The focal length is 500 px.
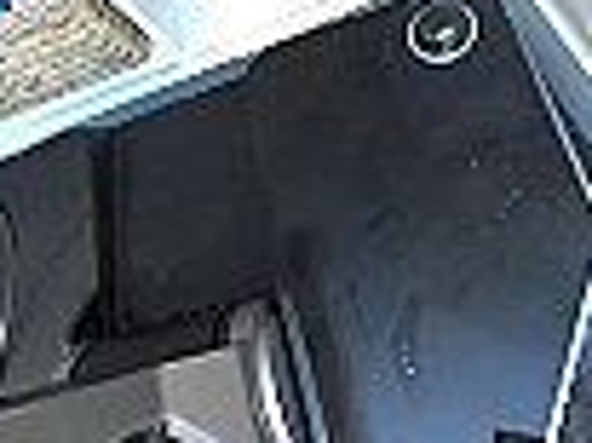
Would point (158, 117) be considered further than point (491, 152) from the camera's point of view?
Yes

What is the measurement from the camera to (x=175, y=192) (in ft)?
1.679

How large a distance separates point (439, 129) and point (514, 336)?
0.165m

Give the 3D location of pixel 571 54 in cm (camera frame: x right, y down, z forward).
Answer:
(26.7, -16.3, 51.8)

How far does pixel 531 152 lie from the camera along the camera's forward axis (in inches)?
15.51

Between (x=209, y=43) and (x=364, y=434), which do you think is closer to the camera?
(x=364, y=434)

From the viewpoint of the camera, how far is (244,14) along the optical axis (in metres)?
0.692

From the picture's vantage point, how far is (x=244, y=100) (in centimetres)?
52.4

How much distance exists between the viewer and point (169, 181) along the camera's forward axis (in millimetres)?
520

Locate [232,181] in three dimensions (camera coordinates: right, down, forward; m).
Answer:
(-0.064, -0.040, 0.495)

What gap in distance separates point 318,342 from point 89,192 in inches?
11.17

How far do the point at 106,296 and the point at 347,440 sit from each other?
0.847ft

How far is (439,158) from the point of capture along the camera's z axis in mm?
412

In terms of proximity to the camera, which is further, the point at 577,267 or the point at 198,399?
the point at 577,267

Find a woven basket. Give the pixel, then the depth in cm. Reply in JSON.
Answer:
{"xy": [8, 31], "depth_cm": 56.7}

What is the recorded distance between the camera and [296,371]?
0.369 meters

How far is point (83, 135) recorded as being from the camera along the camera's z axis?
0.525 meters

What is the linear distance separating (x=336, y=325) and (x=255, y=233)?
0.120m
